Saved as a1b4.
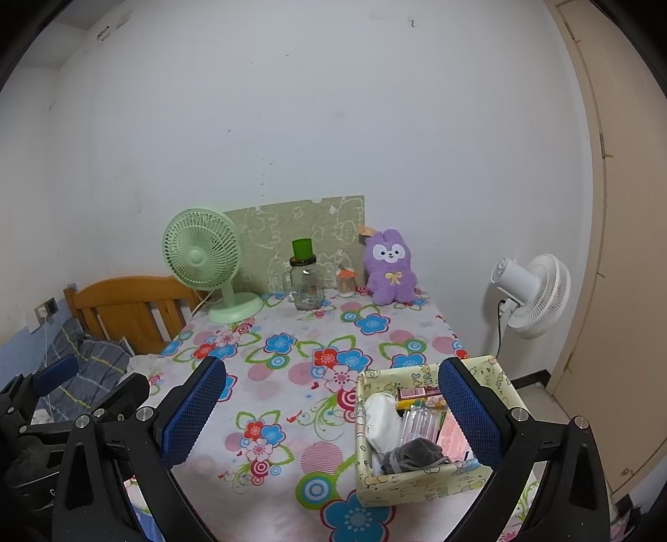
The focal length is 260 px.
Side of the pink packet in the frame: right.
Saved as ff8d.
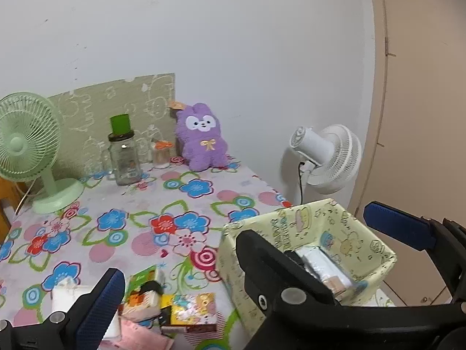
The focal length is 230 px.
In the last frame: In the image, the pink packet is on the left.
